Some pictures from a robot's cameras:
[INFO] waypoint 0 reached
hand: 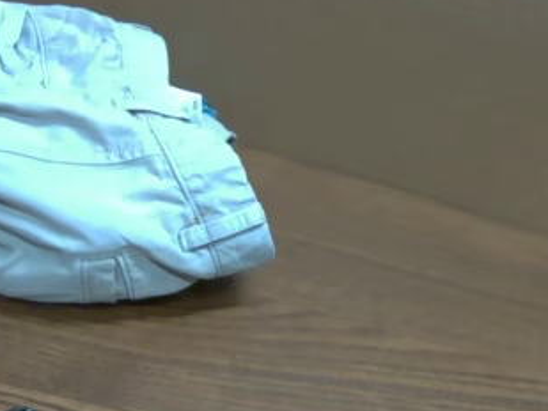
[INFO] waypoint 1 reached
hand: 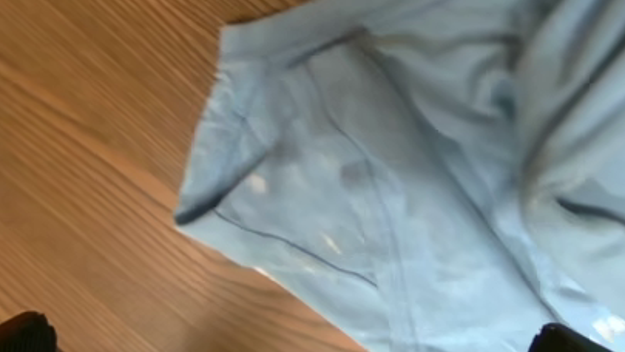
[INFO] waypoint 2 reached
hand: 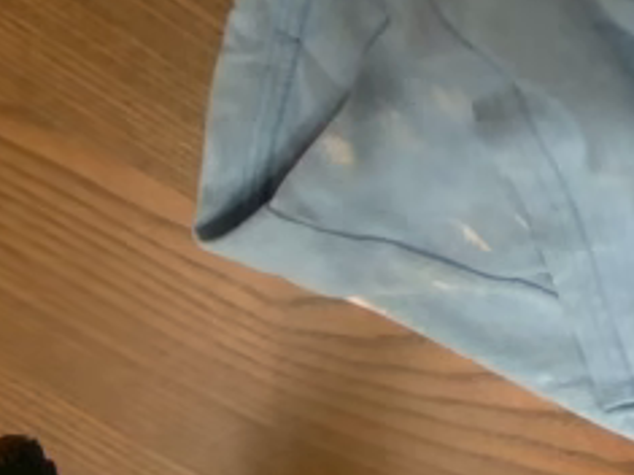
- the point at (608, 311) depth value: 29 centimetres.
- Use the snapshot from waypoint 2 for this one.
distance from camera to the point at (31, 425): 40 centimetres.
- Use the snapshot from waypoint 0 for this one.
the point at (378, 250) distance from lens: 50 centimetres.
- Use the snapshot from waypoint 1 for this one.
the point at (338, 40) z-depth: 24 centimetres.
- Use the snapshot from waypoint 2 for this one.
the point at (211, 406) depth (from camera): 37 centimetres.
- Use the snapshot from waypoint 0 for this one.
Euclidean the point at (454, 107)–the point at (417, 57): 7 centimetres.
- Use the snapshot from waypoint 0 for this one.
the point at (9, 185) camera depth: 30 centimetres.
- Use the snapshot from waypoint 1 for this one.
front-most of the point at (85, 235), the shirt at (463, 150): The shirt at (463, 150).
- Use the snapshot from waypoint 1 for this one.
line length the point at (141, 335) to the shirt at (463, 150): 26 centimetres.
